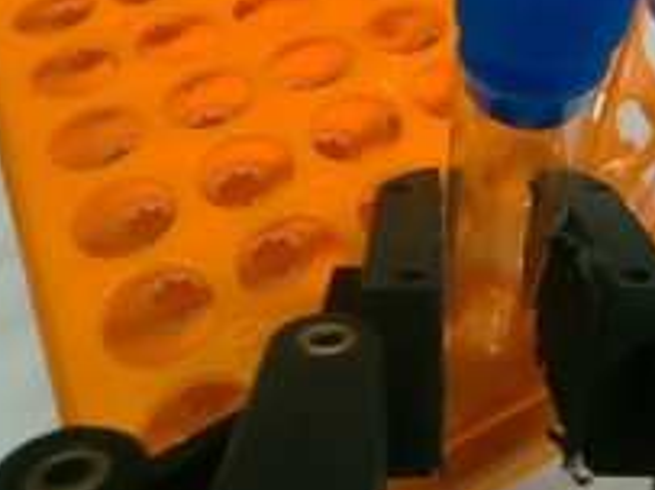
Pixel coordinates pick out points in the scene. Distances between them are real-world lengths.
how far between the spot at (601, 388) and the spot at (395, 301)
Reply in plain English.
Answer: Straight-line distance, the spot at (601, 388) to the spot at (395, 301): 2.4 centimetres.
Is the spot at (546, 417) at a shallower depth than the spot at (417, 46)? (yes/no)
Answer: Yes
What distance is the spot at (601, 388) from the camera at? Answer in a sentence.
Answer: The distance between the camera and the spot at (601, 388) comes out to 7.3 centimetres.
How far from the spot at (417, 46) is the spot at (582, 440)? Answer in a sentence.
Answer: The spot at (417, 46) lies at a distance from the spot at (582, 440) of about 9.9 centimetres.
What's the z-distance of the spot at (582, 440) from the camera? Answer in a sentence.
Answer: The camera is separated from the spot at (582, 440) by 7.6 centimetres.
What is the depth value of the spot at (395, 301)? Answer in a sentence.
Answer: The spot at (395, 301) lies at roughly 7.5 centimetres from the camera.
